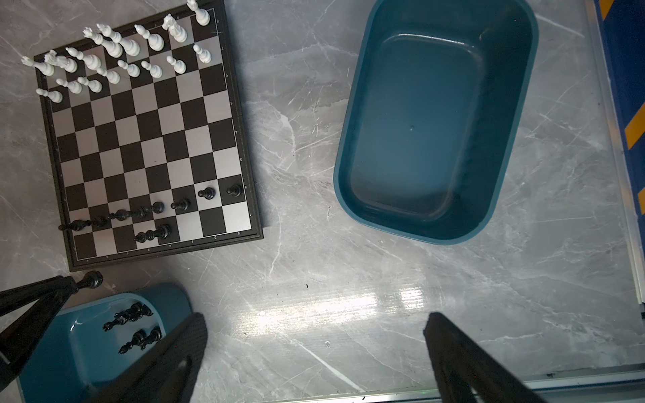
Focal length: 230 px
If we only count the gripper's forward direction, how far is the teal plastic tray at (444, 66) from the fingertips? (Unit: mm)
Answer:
261 millimeters
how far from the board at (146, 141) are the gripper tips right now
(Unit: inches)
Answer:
14.0 inches
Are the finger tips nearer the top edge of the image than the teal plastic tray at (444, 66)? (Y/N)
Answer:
N
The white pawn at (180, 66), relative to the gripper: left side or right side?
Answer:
left
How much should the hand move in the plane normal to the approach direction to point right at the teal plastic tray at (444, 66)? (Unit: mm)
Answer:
right by 168 millimeters, up by 95 millimeters
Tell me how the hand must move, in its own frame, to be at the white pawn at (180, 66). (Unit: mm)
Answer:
left by 180 millimeters, up by 96 millimeters, forward by 290 millimeters
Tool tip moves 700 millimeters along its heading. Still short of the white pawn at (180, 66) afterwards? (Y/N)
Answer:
N
